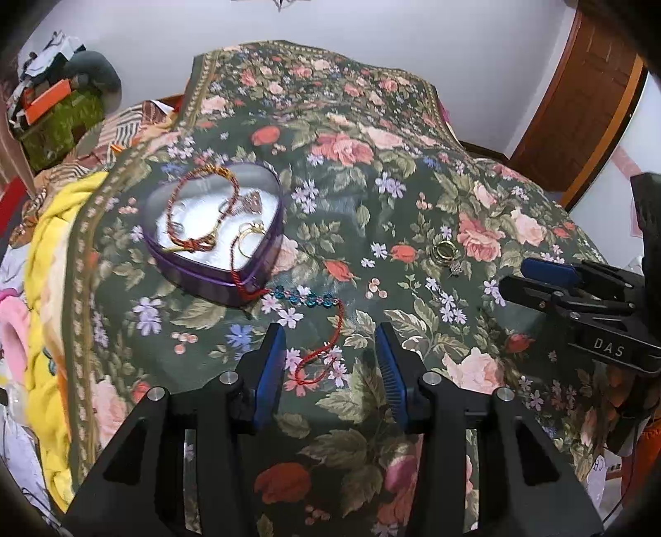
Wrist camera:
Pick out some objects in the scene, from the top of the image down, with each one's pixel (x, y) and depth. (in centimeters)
silver pendant: [250, 203]; 15.4 cm
gold ring: [247, 229]; 14.0 cm
brown braided bracelet: [207, 243]; 13.4 cm
gold ring: [445, 252]; 20.4 cm
purple heart-shaped box: [210, 283]; 12.4 cm

